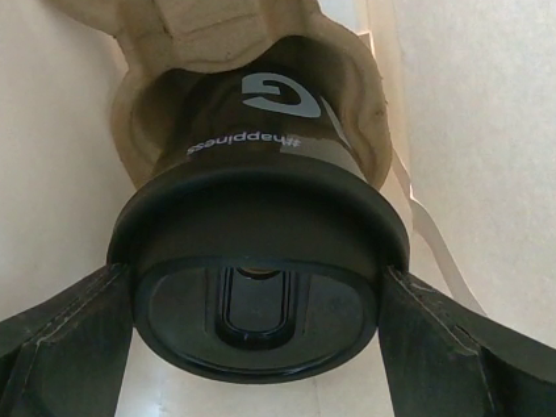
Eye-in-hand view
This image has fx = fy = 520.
pixel column 222, row 333 distance from viewpoint: 6 inches
Euclidean pixel column 176, row 34–pixel column 245, row 346: 4 inches
pixel column 146, row 54 or pixel column 255, row 205 farther away: pixel column 146, row 54
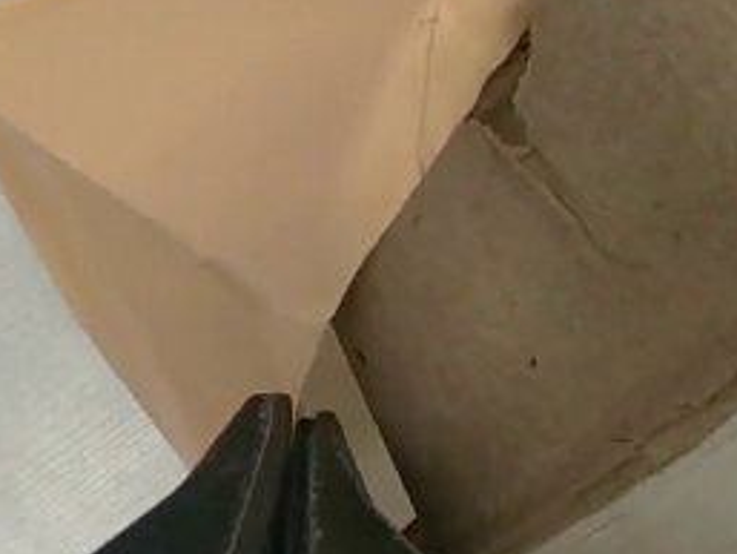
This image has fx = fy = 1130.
pixel column 270, row 498 distance from viewpoint: 4 inches
Euclidean pixel column 681, row 176–pixel column 486, row 331: 1 inch
pixel column 273, row 110 or pixel column 732, row 225 farther away: pixel column 273, row 110
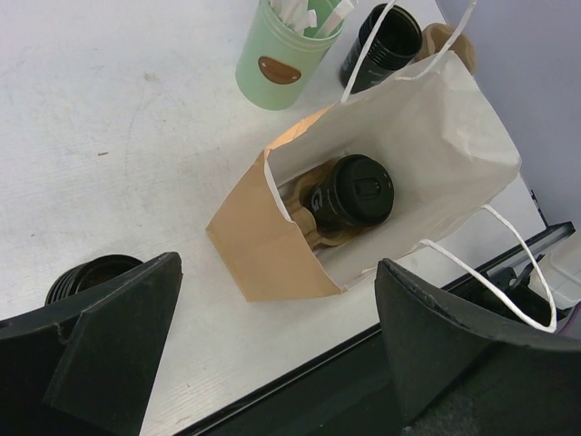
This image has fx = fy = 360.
pixel column 507, row 208 distance from viewpoint: 26 inches
Euclidean pixel column 45, row 199–pixel column 239, row 250: 9 inches
